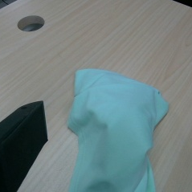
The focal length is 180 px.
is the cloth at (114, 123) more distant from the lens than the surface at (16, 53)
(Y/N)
N
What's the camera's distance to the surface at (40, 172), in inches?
7.6 in
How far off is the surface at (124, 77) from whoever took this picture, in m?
0.242 m
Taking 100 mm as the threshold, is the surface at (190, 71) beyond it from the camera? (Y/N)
Y
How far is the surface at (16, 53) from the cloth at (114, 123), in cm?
22.1 cm
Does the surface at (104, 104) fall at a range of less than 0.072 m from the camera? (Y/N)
N
